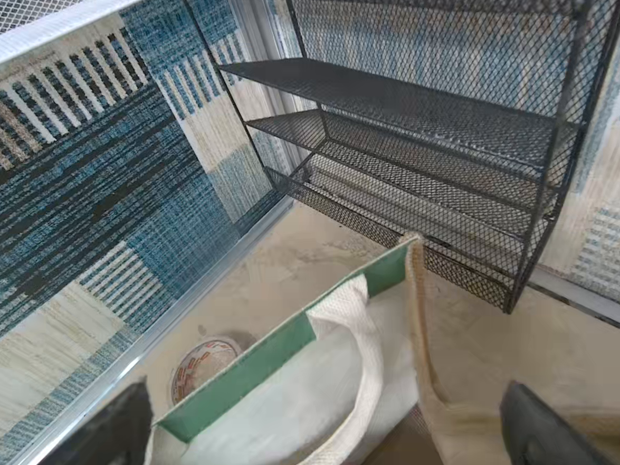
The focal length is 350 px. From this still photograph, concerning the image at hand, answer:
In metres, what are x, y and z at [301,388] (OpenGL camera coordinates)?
(-0.005, -0.092, -0.234)

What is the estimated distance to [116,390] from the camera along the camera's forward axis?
0.494 meters

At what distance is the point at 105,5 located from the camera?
317 mm

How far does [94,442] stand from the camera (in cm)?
7.9

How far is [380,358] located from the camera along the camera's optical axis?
21.3 cm

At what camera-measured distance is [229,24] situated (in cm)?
48.4

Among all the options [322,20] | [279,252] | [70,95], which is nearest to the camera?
[70,95]

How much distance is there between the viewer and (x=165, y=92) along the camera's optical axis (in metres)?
0.459

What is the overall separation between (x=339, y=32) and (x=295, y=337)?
35.9 centimetres

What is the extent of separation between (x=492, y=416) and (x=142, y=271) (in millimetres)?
496

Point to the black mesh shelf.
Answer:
(402, 113)

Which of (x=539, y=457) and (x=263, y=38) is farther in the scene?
(x=263, y=38)

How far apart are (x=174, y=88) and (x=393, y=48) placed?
284 millimetres

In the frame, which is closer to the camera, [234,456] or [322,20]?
[234,456]

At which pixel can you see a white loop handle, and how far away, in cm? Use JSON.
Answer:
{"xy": [368, 377], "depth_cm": 23.0}

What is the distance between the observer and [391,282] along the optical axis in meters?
0.223

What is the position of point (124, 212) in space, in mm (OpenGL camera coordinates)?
(-244, 26, -483)

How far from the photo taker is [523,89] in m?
0.321

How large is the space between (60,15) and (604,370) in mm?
599
